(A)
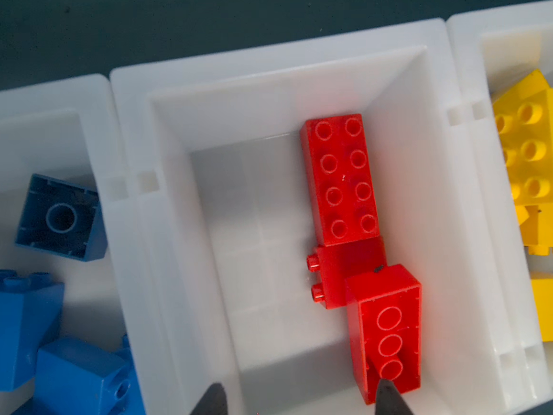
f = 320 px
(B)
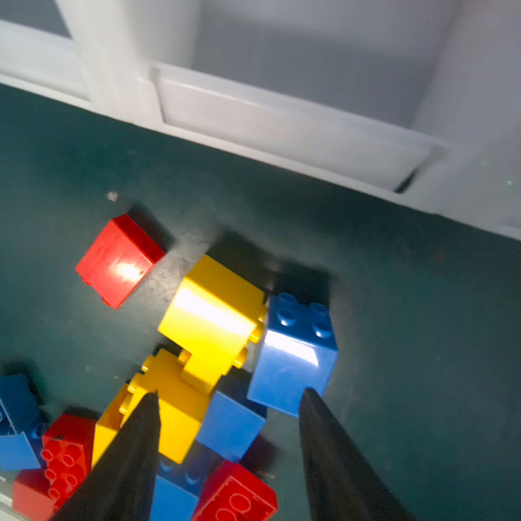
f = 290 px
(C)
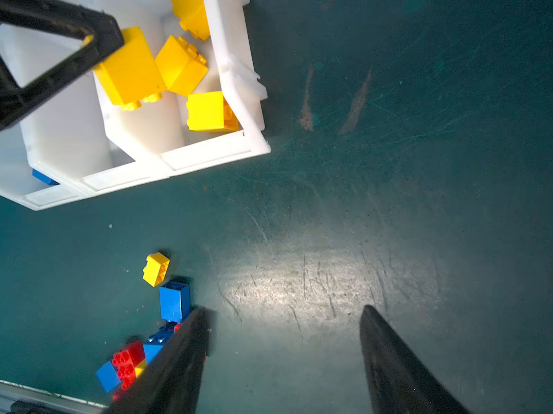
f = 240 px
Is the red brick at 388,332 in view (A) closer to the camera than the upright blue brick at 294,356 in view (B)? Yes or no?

no

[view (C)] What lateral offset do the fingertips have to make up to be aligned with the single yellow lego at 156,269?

left by 14.5 centimeters

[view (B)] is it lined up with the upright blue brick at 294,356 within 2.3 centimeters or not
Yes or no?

no

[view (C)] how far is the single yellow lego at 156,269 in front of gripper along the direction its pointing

15.8 centimeters

